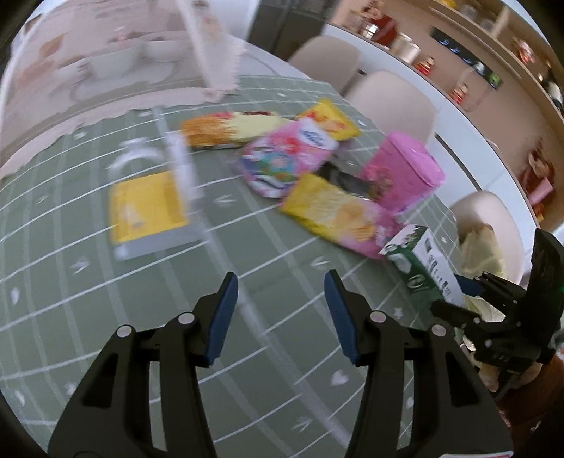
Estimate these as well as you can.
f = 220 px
Question: What's the camera's distance to the spot at 419,272? (in millimeters)
Answer: 175mm

Question: Is the distance from the camera to the spot at 219,103 smaller than the distance from the camera to the spot at 191,199? Return a boolean.
Answer: false

Question: camera distance: the spot at 331,149 less than the spot at 220,45? Return a boolean.
Answer: true

Question: Is the camera more than 100mm away from the spot at 395,236? Return a boolean.
Answer: true

